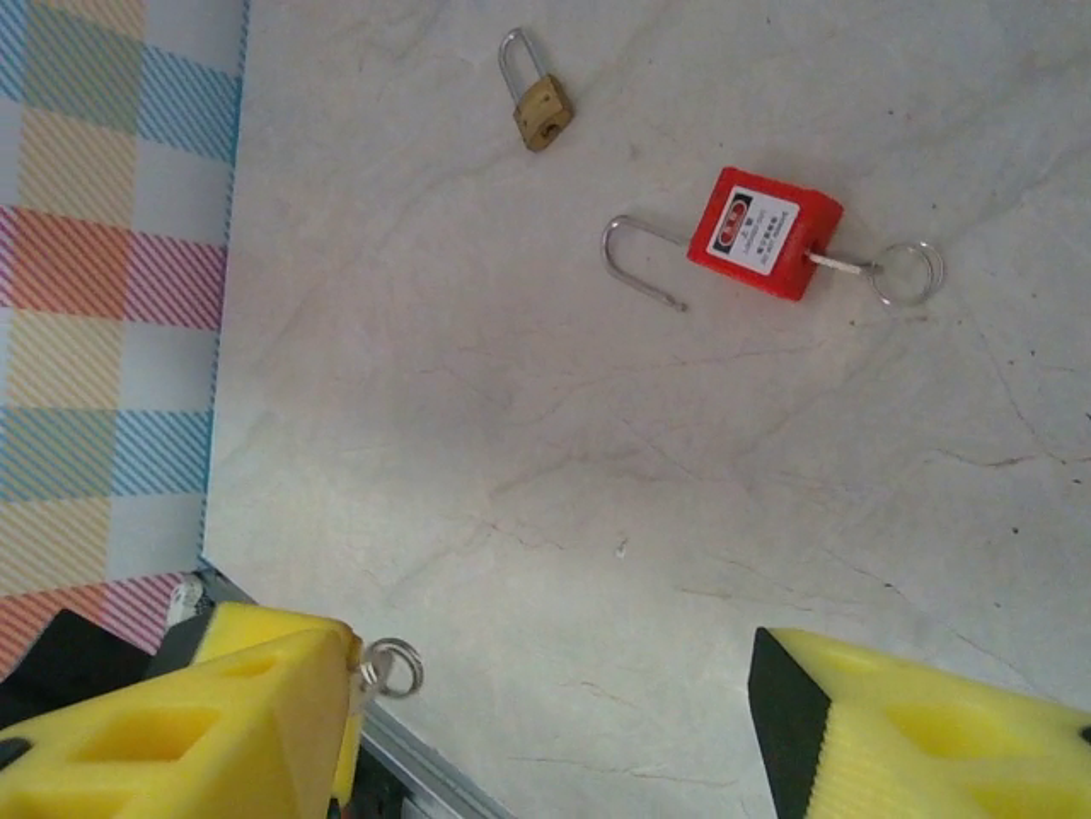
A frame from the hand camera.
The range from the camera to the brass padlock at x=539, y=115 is 0.343 m.
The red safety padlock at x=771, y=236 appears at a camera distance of 0.247 m.
